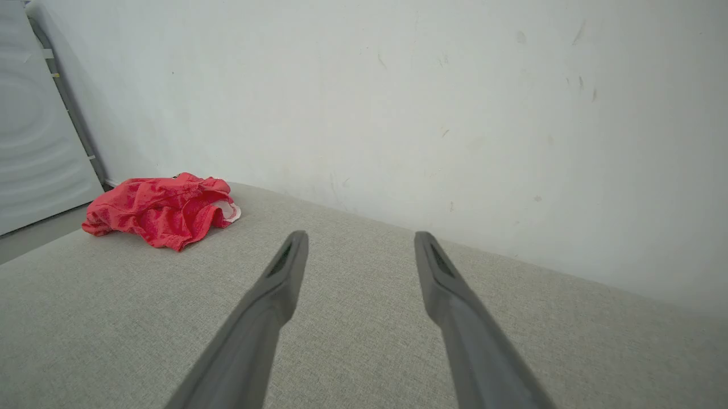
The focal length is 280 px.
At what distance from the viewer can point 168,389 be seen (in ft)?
0.657

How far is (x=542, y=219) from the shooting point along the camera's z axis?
1.371 ft

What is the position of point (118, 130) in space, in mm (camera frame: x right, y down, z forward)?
(-987, -301, 1113)

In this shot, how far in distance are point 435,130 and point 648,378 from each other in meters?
0.366

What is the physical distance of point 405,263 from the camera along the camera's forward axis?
33.4cm

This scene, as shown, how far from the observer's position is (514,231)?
17.65 inches

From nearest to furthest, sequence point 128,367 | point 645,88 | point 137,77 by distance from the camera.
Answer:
point 128,367 → point 645,88 → point 137,77

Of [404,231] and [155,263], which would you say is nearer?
[155,263]

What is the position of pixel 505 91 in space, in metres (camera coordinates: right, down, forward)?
(0.195, -0.151, 0.372)

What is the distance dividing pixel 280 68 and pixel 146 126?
0.709m

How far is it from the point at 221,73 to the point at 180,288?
1.803 ft

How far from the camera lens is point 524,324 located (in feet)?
0.831

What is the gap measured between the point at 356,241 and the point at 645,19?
0.406 meters

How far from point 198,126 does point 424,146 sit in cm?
66.6

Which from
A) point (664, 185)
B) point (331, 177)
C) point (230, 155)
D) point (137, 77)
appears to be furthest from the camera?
point (137, 77)

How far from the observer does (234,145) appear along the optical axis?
2.436 feet

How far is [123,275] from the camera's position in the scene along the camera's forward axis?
311 millimetres

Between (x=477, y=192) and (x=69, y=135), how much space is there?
65.16 inches

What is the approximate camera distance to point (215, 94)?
0.689 meters

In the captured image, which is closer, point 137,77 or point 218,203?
point 218,203

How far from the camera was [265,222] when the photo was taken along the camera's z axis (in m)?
0.419

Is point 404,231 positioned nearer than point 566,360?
No

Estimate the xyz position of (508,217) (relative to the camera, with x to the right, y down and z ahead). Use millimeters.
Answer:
(235, 21, 444)
